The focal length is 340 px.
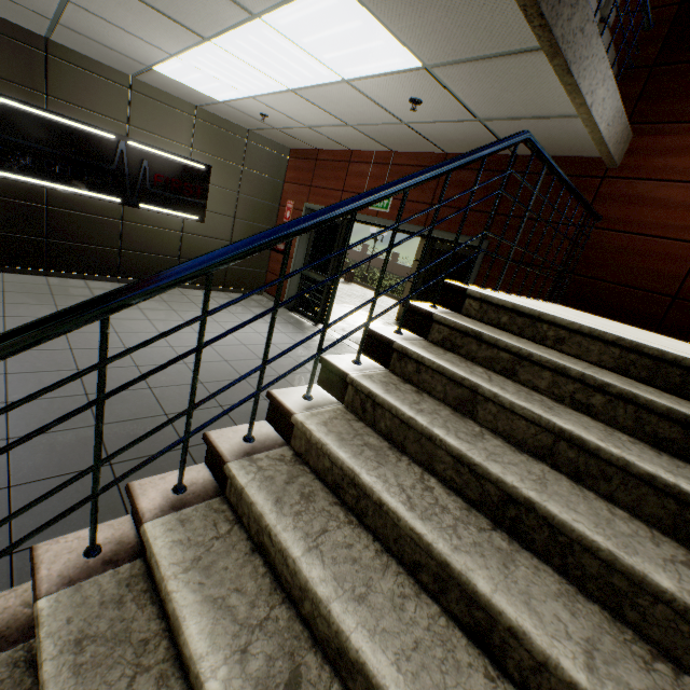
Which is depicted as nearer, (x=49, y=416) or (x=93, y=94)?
(x=49, y=416)

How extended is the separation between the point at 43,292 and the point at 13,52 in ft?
10.3

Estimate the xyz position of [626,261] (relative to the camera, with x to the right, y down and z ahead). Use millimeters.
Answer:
(2851, -845, 3488)

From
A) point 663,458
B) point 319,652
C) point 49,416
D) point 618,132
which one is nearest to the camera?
point 319,652

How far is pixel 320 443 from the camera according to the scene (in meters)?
1.42

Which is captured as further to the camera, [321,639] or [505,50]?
[505,50]

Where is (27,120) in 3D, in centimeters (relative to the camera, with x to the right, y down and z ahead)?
(-443, -313, 481)

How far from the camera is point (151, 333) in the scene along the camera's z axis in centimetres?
459

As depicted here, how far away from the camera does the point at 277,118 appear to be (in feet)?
17.8

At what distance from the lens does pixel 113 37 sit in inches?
157

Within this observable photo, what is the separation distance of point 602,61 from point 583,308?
7.29 feet

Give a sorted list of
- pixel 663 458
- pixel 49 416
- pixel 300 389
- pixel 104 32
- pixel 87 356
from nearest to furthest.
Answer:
pixel 663 458, pixel 300 389, pixel 49 416, pixel 87 356, pixel 104 32

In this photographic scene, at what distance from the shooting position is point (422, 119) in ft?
12.8

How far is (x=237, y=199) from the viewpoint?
282 inches

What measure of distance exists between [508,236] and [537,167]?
0.80m

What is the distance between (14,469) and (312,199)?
6272 mm

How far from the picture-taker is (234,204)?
23.5 feet

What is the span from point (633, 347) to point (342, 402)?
139 centimetres

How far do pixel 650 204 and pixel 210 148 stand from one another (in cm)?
672

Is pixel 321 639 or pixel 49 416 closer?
pixel 321 639

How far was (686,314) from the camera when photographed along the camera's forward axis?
3.19 m

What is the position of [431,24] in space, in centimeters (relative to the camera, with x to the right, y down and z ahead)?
(57, -212, 228)

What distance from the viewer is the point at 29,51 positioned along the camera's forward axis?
15.1 feet
